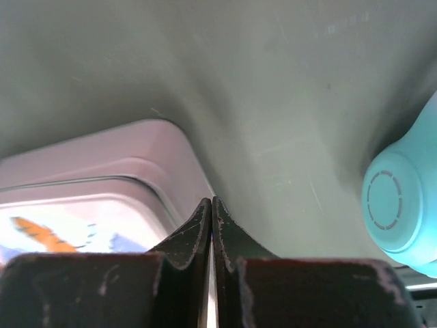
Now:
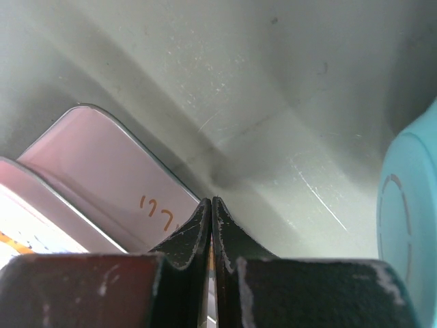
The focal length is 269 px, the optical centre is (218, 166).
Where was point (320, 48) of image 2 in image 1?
[346, 103]
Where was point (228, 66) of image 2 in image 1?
[291, 103]
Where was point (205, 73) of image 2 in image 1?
[273, 104]
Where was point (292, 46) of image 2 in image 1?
[333, 99]
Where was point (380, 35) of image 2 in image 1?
[376, 102]
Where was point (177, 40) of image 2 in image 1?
[265, 82]
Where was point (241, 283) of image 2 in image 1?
on the gripper
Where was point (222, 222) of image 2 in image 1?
on the gripper
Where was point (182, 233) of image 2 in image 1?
on the gripper
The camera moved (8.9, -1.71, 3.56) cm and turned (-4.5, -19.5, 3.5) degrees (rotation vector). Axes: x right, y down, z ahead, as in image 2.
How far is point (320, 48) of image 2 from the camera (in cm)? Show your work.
In image 1: (346, 103)
Lens distortion: small
With the camera's turn undone = (346, 103) rotated by (4.5, 19.5, -3.5) degrees = (486, 45)
Disparity in x = 486 - 320 = 166 px
Pixels from centre = 486 - 218 = 268 px
Depth = (focal length · move right - pixels from centre · move ahead) / disparity = (269 · 8.9 - 268 · 3.56) / 166 = (2394.1 - 954.08) / 166 = 1440.02 / 166 = 8.7 cm
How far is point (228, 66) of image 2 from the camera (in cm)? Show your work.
In image 1: (291, 103)
Lens distortion: small
With the camera's turn undone = (291, 103) rotated by (4.5, 19.5, -3.5) degrees = (402, 58)
Disparity in x = 402 - 228 = 174 px
Pixels from centre = 402 - 218 = 184 px
Depth = (focal length · move right - pixels from centre · move ahead) / disparity = (269 · 8.9 - 184 · 3.56) / 174 = (2394.1 - 655.04) / 174 = 1739.06 / 174 = 10.0 cm
